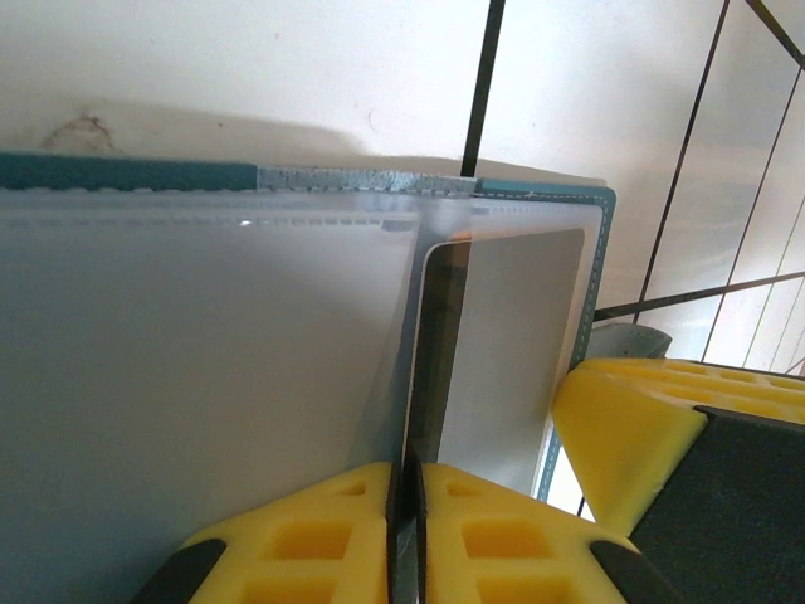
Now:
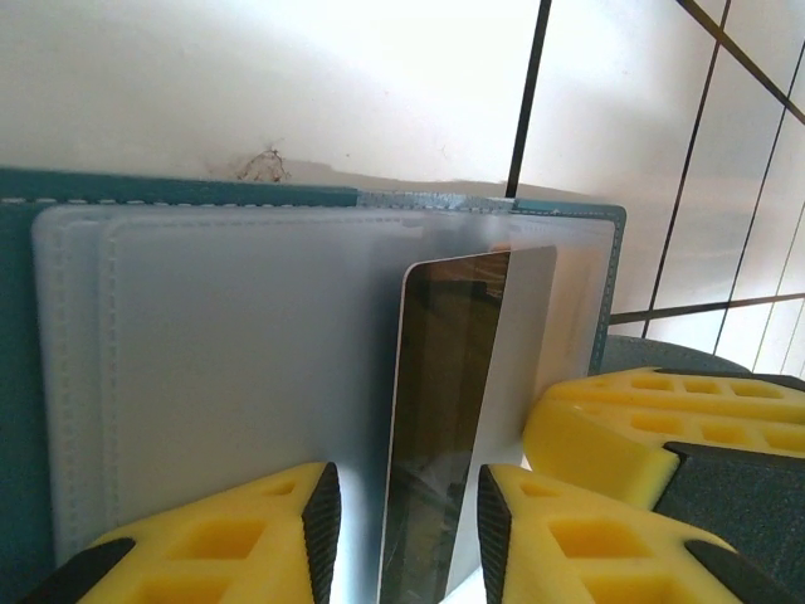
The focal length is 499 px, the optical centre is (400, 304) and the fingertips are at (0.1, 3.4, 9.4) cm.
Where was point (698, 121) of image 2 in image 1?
[704, 81]
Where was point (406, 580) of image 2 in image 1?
out of view
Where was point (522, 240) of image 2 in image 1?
[490, 227]
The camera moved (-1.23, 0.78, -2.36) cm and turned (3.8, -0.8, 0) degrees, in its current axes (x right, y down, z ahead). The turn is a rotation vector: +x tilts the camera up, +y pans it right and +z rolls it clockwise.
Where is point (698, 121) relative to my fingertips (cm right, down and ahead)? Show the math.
Match in image 1: (704, 81)
Lens distortion: small
Without the rotation = (704, 81) rotated by (-3.8, 0.8, 0) degrees = (705, 118)
Shift in x = 705 - 698 = 7 px, too small to triangulate
Estimated depth ~ 17.6 cm
Right of the camera ~ 10.7 cm
Down from the camera ~ -6.6 cm
Offset = (right, down, depth) - fingertips = (10.7, -6.6, 17.6) - (0.1, 3.4, 9.4) = (10.6, -10.0, 8.2) cm
Between the fingers? no
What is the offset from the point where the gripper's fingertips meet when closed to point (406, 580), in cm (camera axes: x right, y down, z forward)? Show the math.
Match in image 1: out of view, so can't triangulate
Estimated depth ~ 11.0 cm
Right of the camera = (x - centre x) * depth / focal length = (406 - 400) * 11.0 / 499 = 0.1 cm
Down from the camera = (y - centre y) * depth / focal length = (580 - 304) * 11.0 / 499 = 6.1 cm
Offset = (right, down, depth) - fingertips = (0.1, 6.1, 11.0) - (0.1, 3.4, 9.4) = (0.0, 2.7, 1.6) cm
Between the fingers? no
